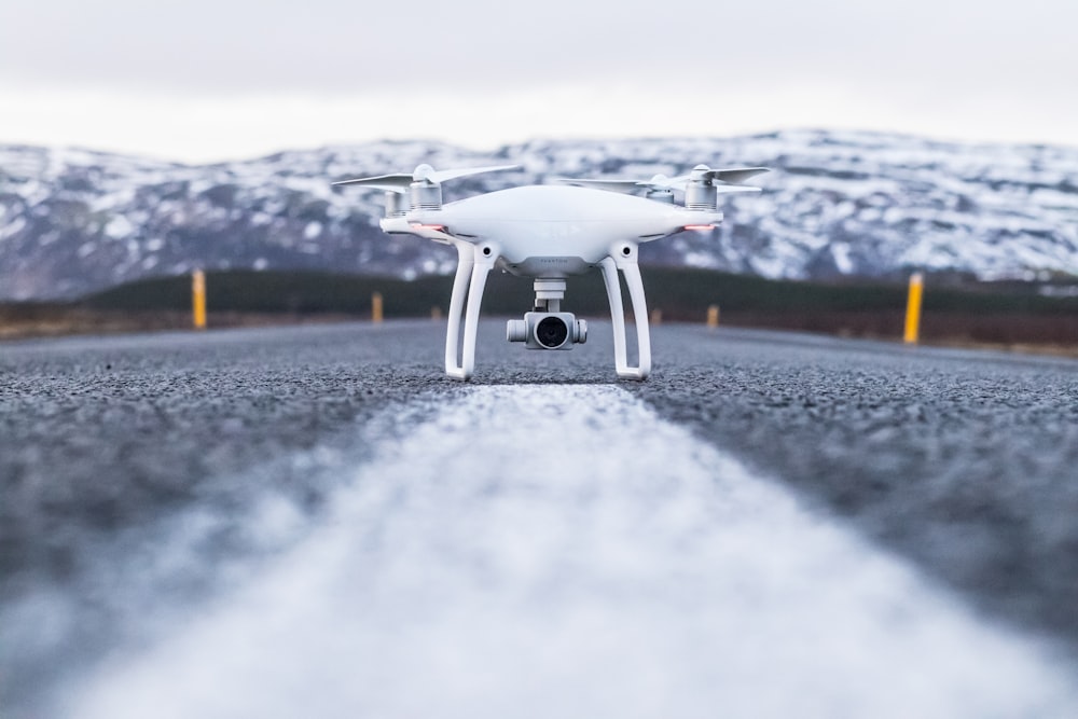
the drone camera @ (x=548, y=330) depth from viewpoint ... 120.3 cm.
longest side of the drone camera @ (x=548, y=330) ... 7.2 cm.
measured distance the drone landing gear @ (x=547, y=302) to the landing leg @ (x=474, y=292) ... 7.6 cm.
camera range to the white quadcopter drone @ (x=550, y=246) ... 115.0 cm.
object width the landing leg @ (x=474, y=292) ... 2.6 cm.
